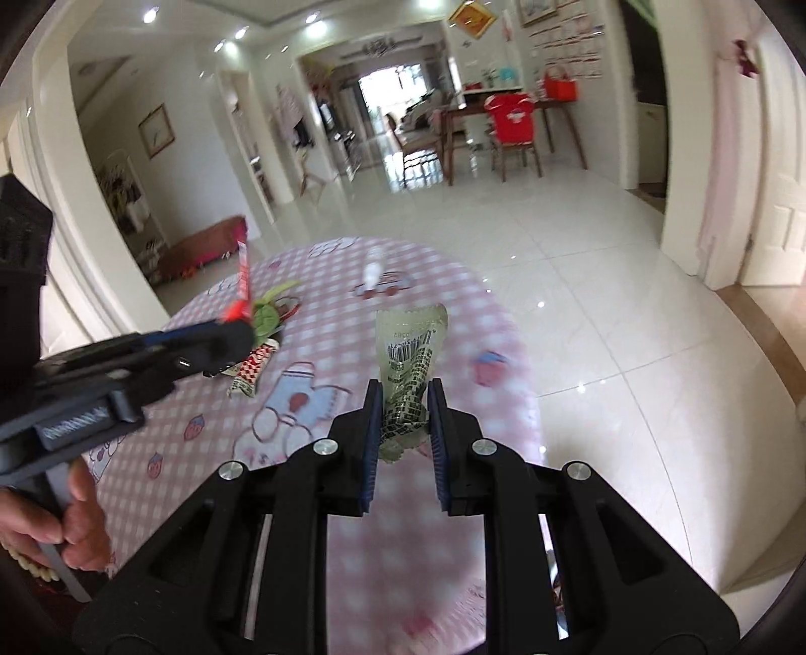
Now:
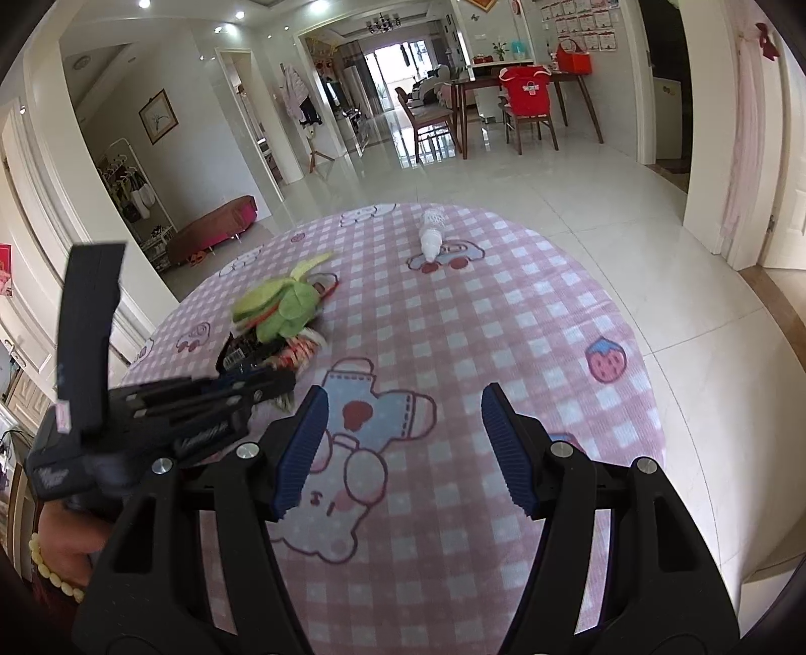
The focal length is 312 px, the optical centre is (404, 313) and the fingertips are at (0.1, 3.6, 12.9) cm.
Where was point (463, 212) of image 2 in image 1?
[407, 248]
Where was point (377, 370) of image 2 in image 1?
[316, 371]
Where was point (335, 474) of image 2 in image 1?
[278, 443]
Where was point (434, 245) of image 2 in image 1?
[374, 277]
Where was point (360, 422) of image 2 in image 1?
[299, 407]
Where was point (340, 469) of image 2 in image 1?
[281, 439]
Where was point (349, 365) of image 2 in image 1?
[298, 367]
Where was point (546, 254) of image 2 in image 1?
[464, 283]
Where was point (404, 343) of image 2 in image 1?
[339, 352]
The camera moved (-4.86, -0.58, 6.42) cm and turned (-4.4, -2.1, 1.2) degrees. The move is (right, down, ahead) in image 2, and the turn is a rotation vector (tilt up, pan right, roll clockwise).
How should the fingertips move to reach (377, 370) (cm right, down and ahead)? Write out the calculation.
Same point in image 1: (316, 371)
Lens distortion: too large to triangulate
Depth ≈ 20.9 cm
Right of the camera = (x - centre x) * depth / focal length = (377 - 404) * 20.9 / 312 = -1.8 cm
Down from the camera = (y - centre y) * depth / focal length = (370 - 313) * 20.9 / 312 = 3.8 cm
From the fingertips = (right, down, depth) - fingertips = (-1.8, 3.8, 20.9) - (0.1, 3.6, 12.9) = (-1.9, 0.2, 8.0) cm
Between the fingers? no
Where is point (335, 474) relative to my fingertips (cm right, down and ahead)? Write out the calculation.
Same point in image 1: (278, 443)
Lens distortion: large, but it mostly cancels out here
Without the rotation = (278, 443) rotated by (4.4, 2.1, -1.2) degrees = (297, 417)
Parallax in y = 417 - 474 = -57 px
Pixels from centre = 417 - 313 = 104 px
Depth = (focal length * move down - pixels from centre * move ahead) / parallax = (312 * (-0.58) - 104 * 6.42) / (-57) = (-180.96 - 667.68) / (-57) = -848.64 / (-57) = 14.9 cm
Right of the camera ≈ -3.7 cm
Down from the camera ≈ 8.7 cm
From the fingertips = (right, down, depth) - fingertips = (-3.7, 8.7, 14.9) - (0.1, 3.6, 12.9) = (-3.8, 5.1, 2.0) cm
Between the fingers? no
